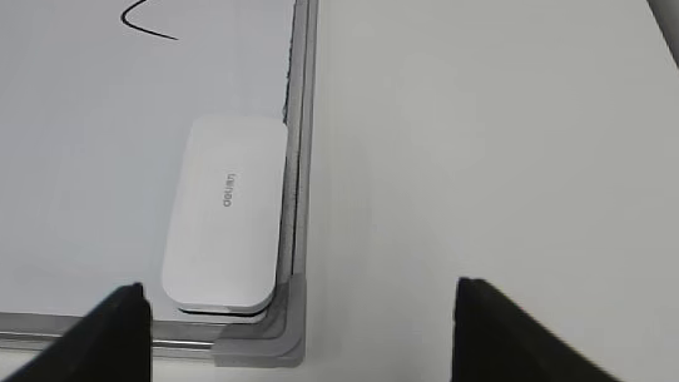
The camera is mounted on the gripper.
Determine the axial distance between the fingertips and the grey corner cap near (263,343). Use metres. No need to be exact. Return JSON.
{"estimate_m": 0.16}

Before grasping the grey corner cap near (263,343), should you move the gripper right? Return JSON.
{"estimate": false}

